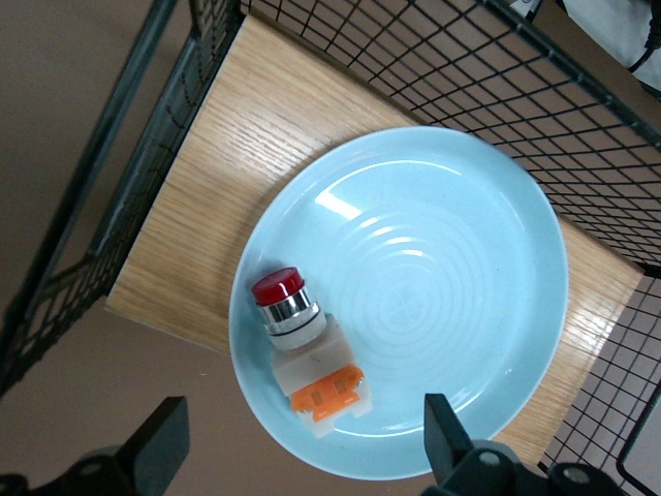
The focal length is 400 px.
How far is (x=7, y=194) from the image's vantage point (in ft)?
0.99

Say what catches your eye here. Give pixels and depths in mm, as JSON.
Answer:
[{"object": "glossy plate", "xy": [434, 300], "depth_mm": 224}, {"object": "red button", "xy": [306, 346], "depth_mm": 182}, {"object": "wood-grain tray", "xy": [207, 197], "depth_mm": 187}]

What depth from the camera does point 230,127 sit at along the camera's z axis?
0.605 ft

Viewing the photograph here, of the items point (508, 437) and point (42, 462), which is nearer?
point (508, 437)

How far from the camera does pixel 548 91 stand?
0.444ft

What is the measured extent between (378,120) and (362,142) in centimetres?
2.4

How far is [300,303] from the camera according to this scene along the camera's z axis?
0.18 metres

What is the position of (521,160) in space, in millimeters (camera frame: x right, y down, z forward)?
(95, -47, 202)

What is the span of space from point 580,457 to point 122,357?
1.220 feet

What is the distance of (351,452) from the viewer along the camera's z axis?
21.6 cm

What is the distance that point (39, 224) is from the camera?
311mm

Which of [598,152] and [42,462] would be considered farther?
[42,462]

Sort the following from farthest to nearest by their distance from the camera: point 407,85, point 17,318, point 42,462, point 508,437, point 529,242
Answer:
1. point 42,462
2. point 508,437
3. point 529,242
4. point 407,85
5. point 17,318

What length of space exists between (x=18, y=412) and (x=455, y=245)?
1.234 feet

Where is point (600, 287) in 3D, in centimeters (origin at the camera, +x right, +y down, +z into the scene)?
(17.6, 2.3, 26.2)

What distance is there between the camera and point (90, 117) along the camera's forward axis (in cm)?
30.5

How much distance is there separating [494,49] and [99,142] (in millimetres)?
120

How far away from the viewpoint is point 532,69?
0.421ft
